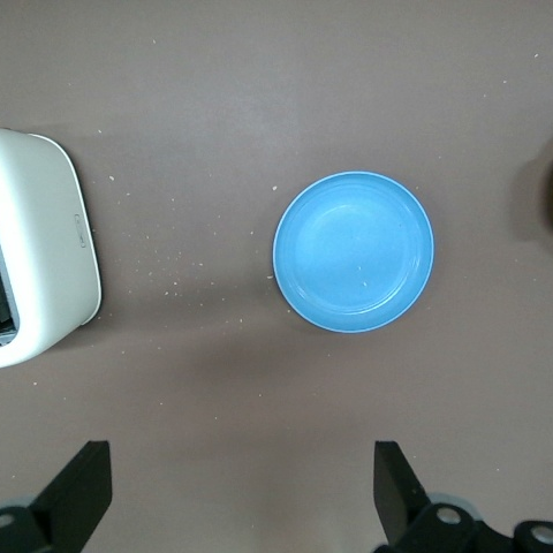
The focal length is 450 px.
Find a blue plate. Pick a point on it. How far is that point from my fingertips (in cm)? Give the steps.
Where the fingertips would meet: pixel (244, 449), depth: about 16.4 cm
Blue plate: pixel (354, 247), depth: about 56.1 cm
Forward = object depth - fingertip depth = 56.1 - 16.4 = 39.7 cm
Right of the fingertips: about 11.3 cm
Down from the fingertips: about -10.5 cm
Total distance = sqrt(forward^2 + right^2 + down^2) = sqrt(39.7^2 + 11.3^2 + (-10.5)^2) = 42.6 cm
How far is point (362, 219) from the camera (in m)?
0.55
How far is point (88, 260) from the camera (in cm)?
51.8
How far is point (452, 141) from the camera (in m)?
0.55
